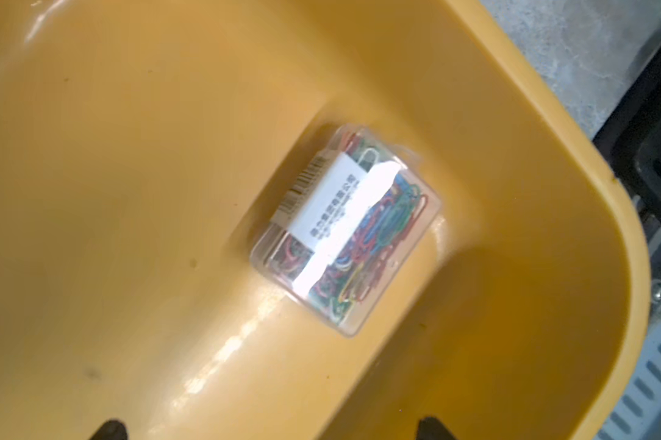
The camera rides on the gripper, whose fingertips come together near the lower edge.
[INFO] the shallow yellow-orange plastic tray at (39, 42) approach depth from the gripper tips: 98 mm
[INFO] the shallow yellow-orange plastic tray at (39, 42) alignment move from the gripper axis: 85 mm to the left and 69 mm up
